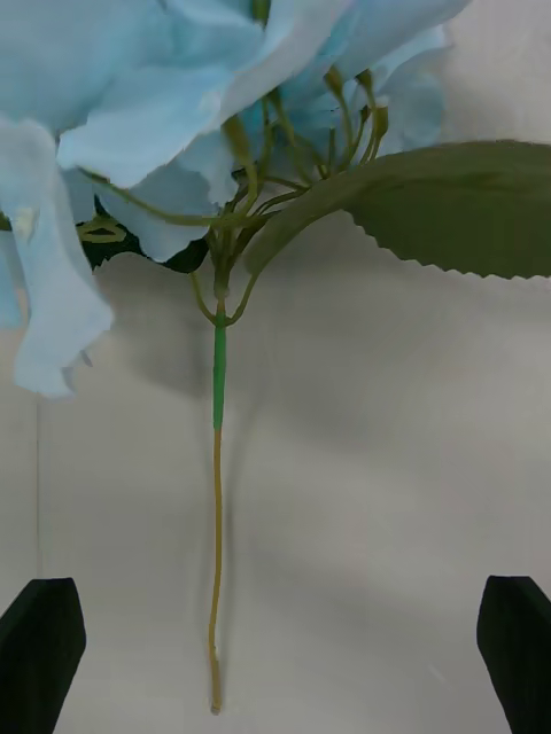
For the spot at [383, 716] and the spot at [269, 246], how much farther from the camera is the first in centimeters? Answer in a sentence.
Seen from the camera, the spot at [383, 716] lies further off than the spot at [269, 246] by about 4.3 cm.
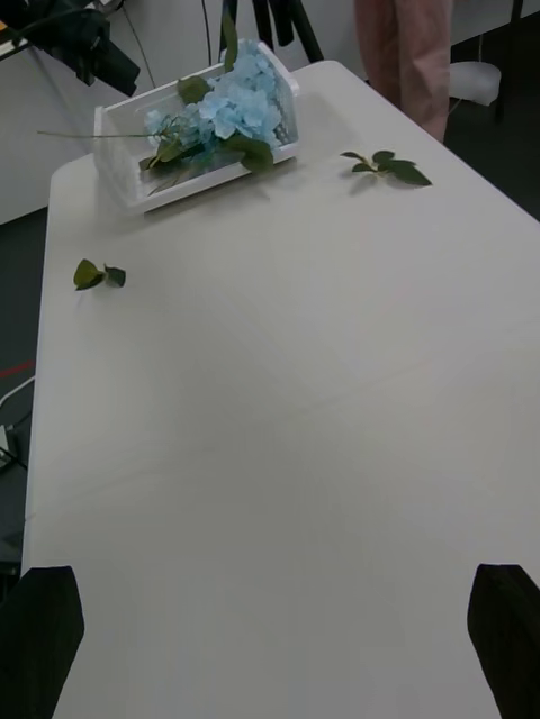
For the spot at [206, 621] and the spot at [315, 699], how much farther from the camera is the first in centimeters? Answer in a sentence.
Seen from the camera, the spot at [206, 621] lies further off than the spot at [315, 699] by about 5.2 cm.
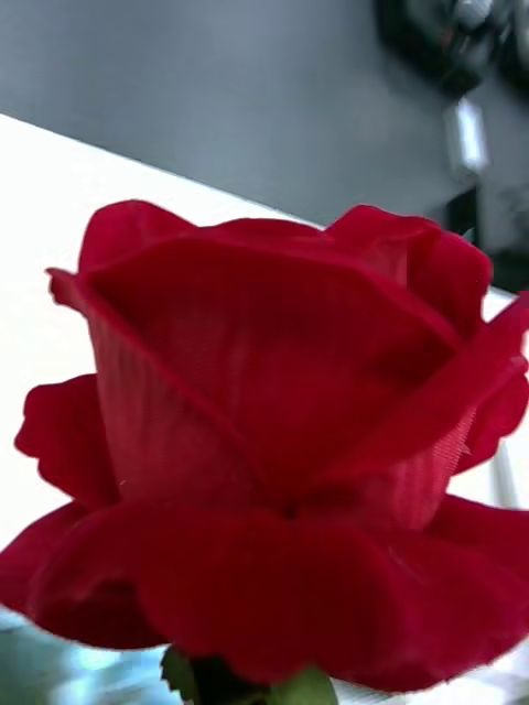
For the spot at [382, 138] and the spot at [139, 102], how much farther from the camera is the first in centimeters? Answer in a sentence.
Seen from the camera, the spot at [382, 138] lies further off than the spot at [139, 102] by about 73.0 cm.
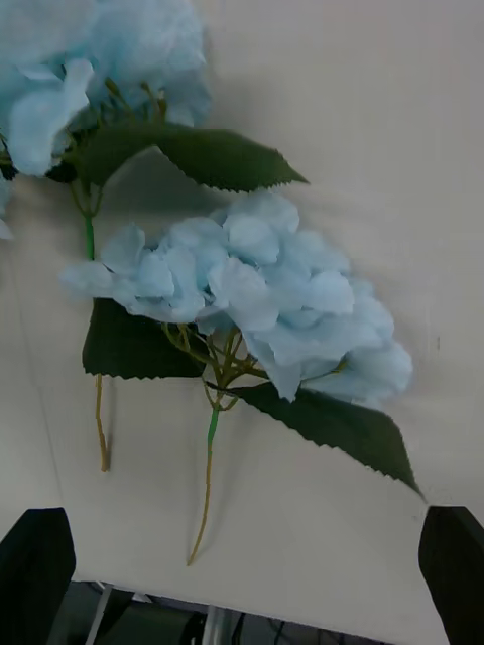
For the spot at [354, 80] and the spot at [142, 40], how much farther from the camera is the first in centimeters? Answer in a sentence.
Seen from the camera, the spot at [354, 80] lies further off than the spot at [142, 40] by about 4.0 cm.
